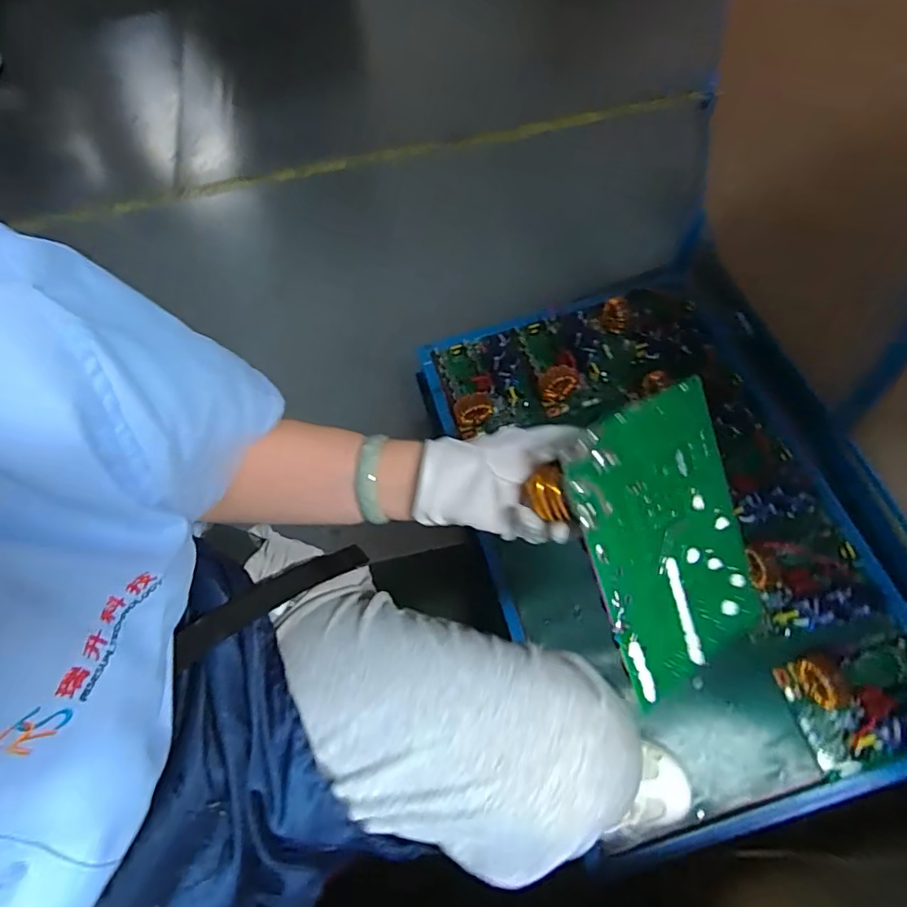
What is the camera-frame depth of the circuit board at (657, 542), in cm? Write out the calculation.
Edges: (603, 420), (729, 646)
Real size across the view ≈ 18.9 cm
Size in pixels = √((729 - 603)² + (646 - 420)²) = 259 px
Focal length ≈ 530 px
Depth = focal length · real size / size in pixels = 530 · 18.9 / 259 = 38.7 cm
